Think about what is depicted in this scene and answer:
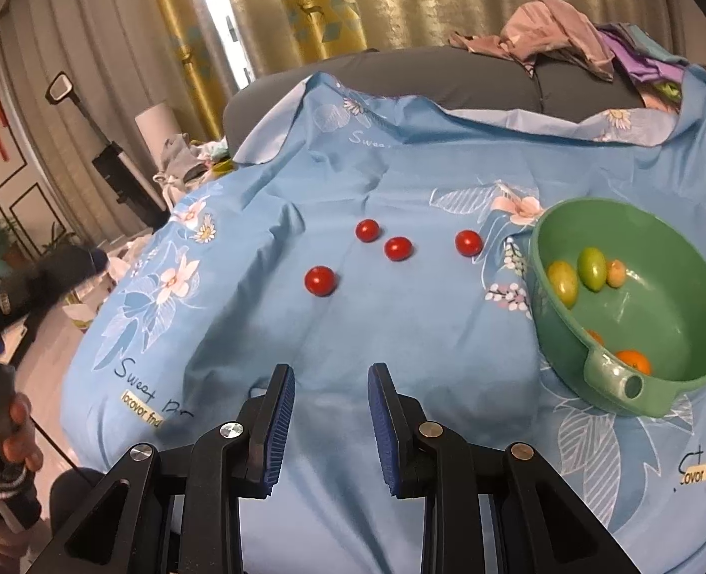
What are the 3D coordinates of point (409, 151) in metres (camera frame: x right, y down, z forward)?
(0.109, -0.256, 0.540)

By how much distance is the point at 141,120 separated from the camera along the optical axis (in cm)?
86.0

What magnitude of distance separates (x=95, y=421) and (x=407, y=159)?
61.4 centimetres

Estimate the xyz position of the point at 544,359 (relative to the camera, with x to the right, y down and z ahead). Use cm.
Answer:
(15.2, 5.6, 20.6)

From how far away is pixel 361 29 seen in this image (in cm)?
79.0

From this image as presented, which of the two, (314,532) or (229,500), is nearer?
(229,500)

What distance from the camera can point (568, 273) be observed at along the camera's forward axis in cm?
22.6

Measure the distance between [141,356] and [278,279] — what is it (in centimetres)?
19.5

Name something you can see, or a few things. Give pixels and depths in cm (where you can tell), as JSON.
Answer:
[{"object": "blue flowered cloth", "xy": [436, 330], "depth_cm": 25.6}, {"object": "green bowl", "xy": [676, 390]}]

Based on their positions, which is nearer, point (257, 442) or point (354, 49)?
point (257, 442)

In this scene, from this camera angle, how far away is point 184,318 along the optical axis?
1.091ft

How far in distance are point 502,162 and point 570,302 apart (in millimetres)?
316

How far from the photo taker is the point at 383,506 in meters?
0.16

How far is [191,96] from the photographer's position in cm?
100.0

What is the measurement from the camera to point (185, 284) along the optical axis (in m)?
0.38

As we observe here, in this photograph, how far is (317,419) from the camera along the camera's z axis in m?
0.19

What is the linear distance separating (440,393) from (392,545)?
10.8cm

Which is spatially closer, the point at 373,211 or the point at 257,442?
the point at 257,442
